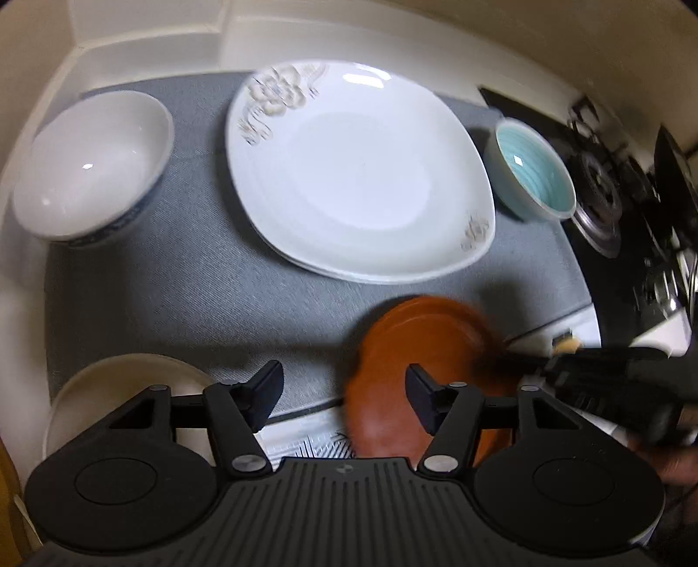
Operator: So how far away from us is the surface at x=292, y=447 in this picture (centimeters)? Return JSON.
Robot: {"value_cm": 17.3}
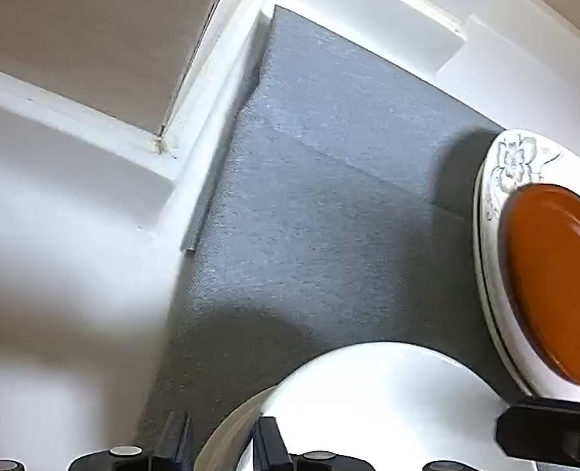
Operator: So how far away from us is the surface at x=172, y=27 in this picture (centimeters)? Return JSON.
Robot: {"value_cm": 18.3}
